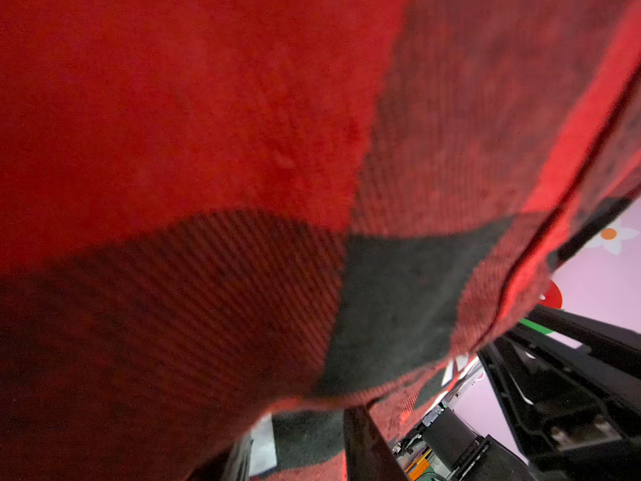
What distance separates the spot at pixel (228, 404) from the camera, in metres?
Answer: 0.06 metres.
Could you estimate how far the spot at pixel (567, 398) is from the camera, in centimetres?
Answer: The depth is 15 centimetres.
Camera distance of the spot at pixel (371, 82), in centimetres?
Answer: Looks like 4 centimetres.
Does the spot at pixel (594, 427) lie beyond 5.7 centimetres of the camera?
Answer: yes
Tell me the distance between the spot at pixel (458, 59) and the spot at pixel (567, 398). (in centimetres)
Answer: roughly 18 centimetres
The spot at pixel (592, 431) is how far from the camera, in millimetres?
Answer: About 134 millimetres from the camera.
